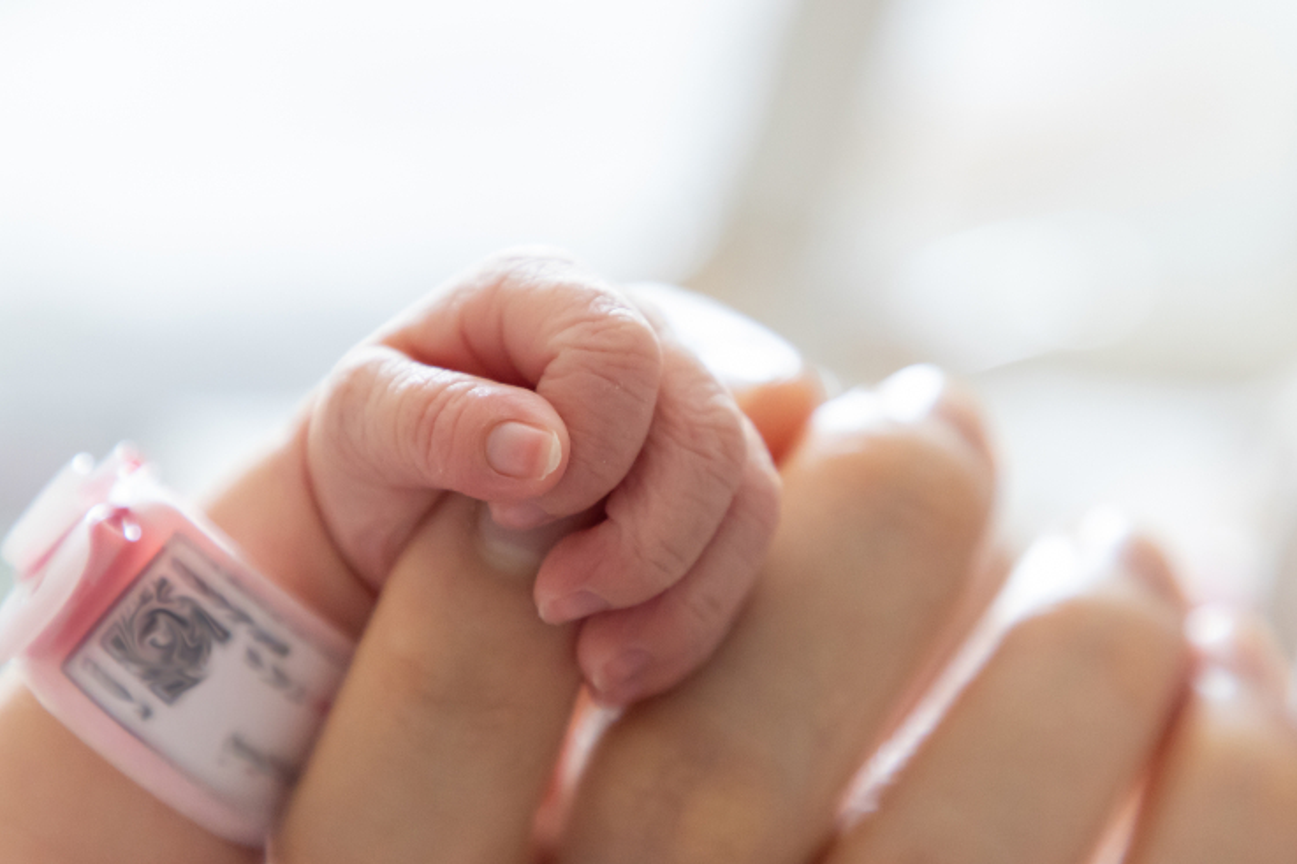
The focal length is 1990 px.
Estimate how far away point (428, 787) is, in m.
0.185
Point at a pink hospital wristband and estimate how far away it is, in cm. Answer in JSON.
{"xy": [168, 646], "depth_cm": 19.0}
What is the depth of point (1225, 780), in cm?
20.5
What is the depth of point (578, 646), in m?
0.186
